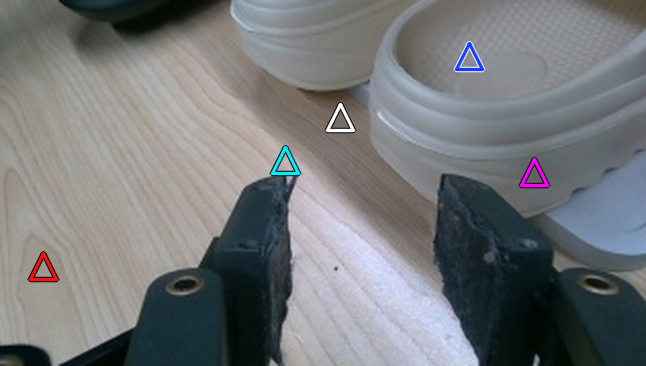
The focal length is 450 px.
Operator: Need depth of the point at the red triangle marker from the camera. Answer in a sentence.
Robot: The point at the red triangle marker sits about 21.0 cm away.
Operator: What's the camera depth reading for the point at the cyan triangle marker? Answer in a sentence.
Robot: The depth is 22.3 cm.
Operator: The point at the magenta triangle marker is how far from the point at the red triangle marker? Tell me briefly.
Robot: Roughly 21.6 cm.
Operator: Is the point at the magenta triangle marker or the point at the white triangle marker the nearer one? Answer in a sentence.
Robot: Pretty sure it's the point at the magenta triangle marker.
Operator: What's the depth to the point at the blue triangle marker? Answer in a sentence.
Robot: That's 17.8 cm.
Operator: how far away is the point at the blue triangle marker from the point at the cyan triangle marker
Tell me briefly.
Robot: Best guess: 9.8 cm.
